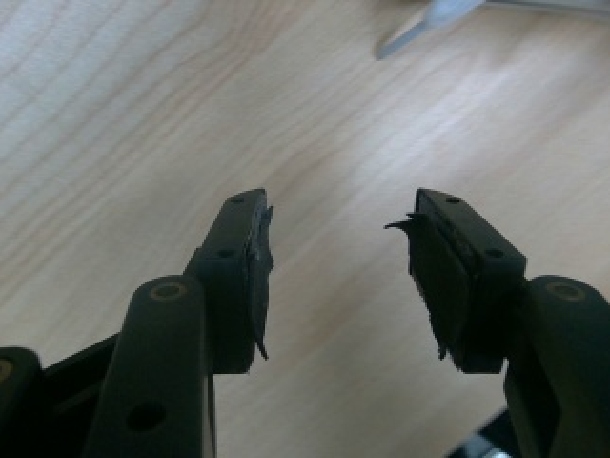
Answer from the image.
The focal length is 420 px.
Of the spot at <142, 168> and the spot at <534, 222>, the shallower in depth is the spot at <142, 168>.
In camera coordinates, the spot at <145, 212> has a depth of 14.2cm.
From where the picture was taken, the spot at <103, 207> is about 14.0cm away.
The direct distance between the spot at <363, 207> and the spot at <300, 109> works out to 4.1cm.
